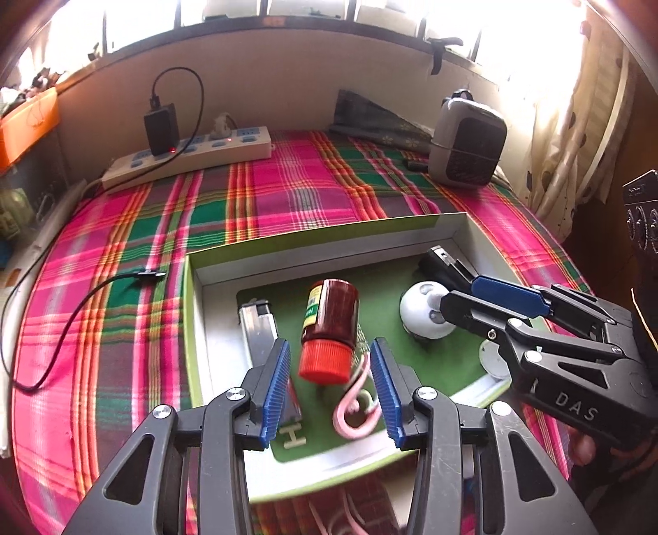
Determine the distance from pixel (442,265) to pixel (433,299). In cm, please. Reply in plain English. Taking depth into account, pixel (442,265) and pixel (433,299) are 3.9 cm apart.
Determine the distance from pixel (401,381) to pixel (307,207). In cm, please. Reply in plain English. Taking depth into account, pixel (401,381) and pixel (307,207) are 19.6 cm apart.
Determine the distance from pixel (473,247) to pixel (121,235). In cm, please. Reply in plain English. Taking depth into account, pixel (473,247) and pixel (121,235) are 35.5 cm apart.
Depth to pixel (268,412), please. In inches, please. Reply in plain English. In camera coordinates, pixel (268,412) has a depth of 2.8 in.
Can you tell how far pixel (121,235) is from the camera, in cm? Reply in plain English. Relative to the camera, pixel (121,235) sits at a depth of 19.7 cm.
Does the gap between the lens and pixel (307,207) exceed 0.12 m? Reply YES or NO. YES
